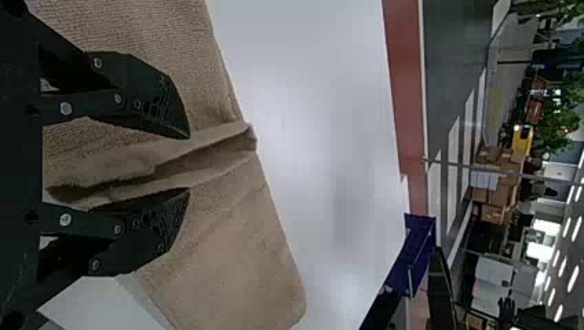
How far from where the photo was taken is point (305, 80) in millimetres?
398

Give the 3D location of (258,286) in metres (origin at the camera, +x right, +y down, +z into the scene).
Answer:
(-0.042, 0.153, 0.369)

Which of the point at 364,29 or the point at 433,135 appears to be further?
the point at 433,135

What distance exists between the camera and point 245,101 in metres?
0.327

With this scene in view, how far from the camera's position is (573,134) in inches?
304.96

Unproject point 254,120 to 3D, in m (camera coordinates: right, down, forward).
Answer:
(-0.043, -0.050, 0.341)

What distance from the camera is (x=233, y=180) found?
12.67 inches

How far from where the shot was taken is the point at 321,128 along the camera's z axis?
1.460 feet

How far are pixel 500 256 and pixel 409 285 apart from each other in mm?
7133

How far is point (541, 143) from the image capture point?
320.07 inches

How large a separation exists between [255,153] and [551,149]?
10456mm

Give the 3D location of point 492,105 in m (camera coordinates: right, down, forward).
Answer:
(4.385, -1.285, 6.475)

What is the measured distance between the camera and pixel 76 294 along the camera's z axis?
23.2cm

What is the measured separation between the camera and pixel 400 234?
2.684 ft

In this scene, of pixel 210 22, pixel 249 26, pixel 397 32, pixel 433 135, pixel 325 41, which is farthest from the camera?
pixel 433 135

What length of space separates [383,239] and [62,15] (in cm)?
70.7

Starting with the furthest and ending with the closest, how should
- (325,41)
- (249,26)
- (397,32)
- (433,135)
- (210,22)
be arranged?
(433,135)
(397,32)
(325,41)
(249,26)
(210,22)

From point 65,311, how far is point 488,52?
22.826ft

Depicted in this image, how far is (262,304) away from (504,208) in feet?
25.580

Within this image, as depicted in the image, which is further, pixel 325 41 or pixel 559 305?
pixel 559 305

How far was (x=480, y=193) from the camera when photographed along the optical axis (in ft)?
21.722

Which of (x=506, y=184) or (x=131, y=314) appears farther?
(x=506, y=184)

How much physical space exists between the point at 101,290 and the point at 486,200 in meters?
7.756
